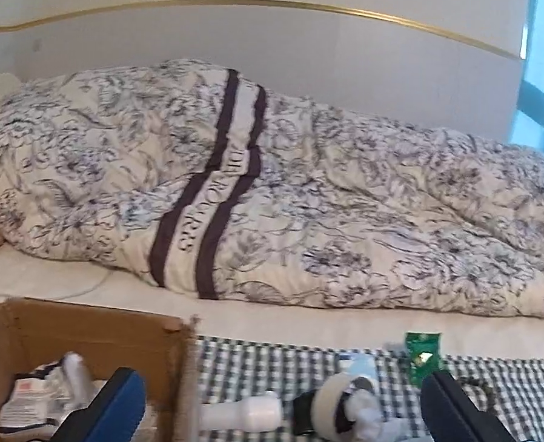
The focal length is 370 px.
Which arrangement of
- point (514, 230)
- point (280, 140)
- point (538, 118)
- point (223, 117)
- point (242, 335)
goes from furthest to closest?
point (538, 118), point (280, 140), point (223, 117), point (514, 230), point (242, 335)

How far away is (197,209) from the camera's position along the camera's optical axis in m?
0.707

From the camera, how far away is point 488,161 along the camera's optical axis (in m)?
0.825

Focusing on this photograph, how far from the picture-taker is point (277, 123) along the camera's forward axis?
96.0 cm

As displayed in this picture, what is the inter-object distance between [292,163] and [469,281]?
52.0cm

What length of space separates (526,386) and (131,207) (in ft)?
2.438

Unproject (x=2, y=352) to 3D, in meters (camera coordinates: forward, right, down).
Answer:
(0.298, -0.285, 0.125)

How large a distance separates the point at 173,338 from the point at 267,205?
45.9 centimetres

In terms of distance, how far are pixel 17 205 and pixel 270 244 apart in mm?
535

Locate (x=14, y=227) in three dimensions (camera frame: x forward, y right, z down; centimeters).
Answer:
(66.2, -54.7, -0.4)

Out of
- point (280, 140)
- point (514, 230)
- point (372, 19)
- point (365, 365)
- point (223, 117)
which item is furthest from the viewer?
point (372, 19)

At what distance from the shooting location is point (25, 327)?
32.8 centimetres

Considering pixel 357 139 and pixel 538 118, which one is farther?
pixel 538 118

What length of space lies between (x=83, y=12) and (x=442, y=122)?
142.5cm

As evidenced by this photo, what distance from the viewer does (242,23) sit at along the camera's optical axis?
1.170 m

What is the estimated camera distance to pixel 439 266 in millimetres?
600

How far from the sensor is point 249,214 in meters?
0.718

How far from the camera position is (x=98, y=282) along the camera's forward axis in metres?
0.626

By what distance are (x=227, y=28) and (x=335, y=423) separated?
1.238 m

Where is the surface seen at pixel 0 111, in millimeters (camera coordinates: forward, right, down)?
(704, -653, -292)

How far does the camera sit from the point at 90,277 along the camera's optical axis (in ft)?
2.083

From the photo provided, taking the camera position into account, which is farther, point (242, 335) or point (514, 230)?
point (514, 230)

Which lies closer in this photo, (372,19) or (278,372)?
(278,372)
